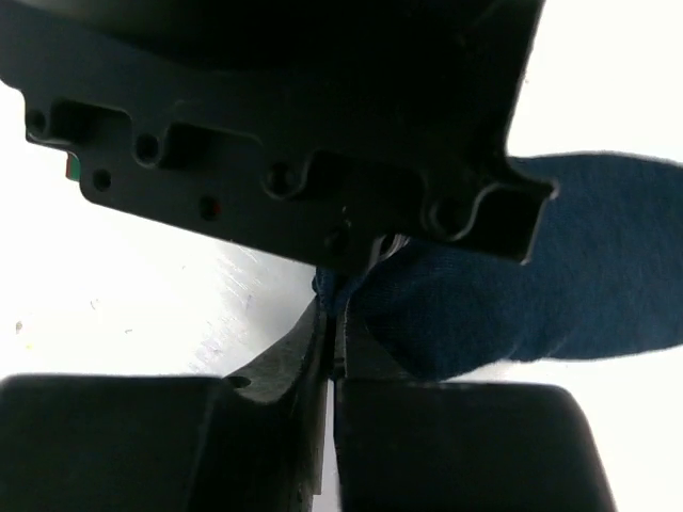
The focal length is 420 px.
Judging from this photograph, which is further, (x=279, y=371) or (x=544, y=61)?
(x=544, y=61)

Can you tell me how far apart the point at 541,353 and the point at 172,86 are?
0.15 meters

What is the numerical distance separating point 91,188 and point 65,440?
0.05 meters

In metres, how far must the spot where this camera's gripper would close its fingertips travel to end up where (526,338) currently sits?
0.07

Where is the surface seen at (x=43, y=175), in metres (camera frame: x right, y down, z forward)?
(-0.103, -0.026, 0.139)

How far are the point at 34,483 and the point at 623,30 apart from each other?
234 millimetres

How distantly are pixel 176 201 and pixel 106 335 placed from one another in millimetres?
100

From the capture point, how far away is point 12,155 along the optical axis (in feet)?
0.45

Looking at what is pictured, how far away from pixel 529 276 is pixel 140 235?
14.0 centimetres

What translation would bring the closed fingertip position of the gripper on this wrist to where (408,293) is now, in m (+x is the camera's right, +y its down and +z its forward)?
(0.026, -0.004, 0.001)

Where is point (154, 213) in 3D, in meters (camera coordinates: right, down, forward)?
(-0.031, -0.006, 0.066)

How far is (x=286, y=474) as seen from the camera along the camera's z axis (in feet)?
0.20

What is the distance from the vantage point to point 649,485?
0.563 ft

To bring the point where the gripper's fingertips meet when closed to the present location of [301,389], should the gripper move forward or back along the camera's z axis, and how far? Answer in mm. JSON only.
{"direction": "back", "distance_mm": 79}

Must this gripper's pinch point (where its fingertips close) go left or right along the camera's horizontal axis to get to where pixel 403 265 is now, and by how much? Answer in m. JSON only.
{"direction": "right", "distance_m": 0.024}

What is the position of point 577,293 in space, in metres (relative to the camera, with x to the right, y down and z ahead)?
(0.086, 0.015, 0.158)

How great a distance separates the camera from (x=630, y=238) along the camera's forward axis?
0.530 feet

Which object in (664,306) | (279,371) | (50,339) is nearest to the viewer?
(279,371)

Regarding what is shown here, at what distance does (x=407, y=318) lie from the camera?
150 millimetres

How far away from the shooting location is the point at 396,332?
14.9 centimetres

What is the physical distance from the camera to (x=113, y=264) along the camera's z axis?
14.1 centimetres

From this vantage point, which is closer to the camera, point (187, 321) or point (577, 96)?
point (187, 321)

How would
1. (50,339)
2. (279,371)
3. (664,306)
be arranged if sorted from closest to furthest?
(279,371), (50,339), (664,306)

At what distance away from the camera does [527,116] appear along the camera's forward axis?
6.67 inches

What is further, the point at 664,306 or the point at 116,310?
the point at 664,306

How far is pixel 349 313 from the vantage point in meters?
0.13
